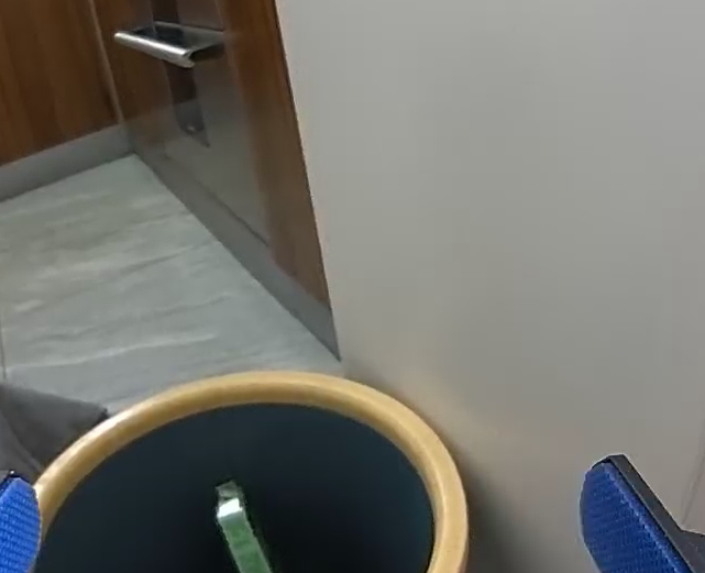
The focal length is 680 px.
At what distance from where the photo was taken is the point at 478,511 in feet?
1.22

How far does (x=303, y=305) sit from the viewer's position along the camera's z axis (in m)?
0.91

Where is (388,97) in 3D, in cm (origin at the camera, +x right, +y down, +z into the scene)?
(1.7, -8.7, 30.2)

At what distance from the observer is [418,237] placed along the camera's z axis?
1.072 feet

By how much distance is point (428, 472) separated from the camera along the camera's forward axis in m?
0.35

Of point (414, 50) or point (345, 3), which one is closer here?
point (414, 50)

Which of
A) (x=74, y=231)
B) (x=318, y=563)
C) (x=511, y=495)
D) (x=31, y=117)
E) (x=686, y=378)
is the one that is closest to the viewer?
(x=686, y=378)

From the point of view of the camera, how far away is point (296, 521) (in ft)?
1.56

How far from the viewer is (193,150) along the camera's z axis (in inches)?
45.04

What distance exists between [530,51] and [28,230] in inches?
59.31

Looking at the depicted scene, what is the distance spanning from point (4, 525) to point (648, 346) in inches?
7.80

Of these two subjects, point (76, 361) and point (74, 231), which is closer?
point (76, 361)

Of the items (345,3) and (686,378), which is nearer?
(686,378)

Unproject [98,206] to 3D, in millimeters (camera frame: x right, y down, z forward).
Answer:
(-601, -191, 1521)

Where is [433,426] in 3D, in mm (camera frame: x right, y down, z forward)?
(48, 82, 391)

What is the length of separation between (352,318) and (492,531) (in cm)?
16.4

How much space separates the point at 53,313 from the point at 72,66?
2.881ft

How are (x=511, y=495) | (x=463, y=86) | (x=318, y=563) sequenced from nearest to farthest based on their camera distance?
1. (x=463, y=86)
2. (x=511, y=495)
3. (x=318, y=563)

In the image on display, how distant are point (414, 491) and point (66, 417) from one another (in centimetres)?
36.8

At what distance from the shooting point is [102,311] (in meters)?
1.09

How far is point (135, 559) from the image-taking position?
428 mm

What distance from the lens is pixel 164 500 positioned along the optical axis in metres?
0.44

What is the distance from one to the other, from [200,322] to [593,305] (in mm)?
849
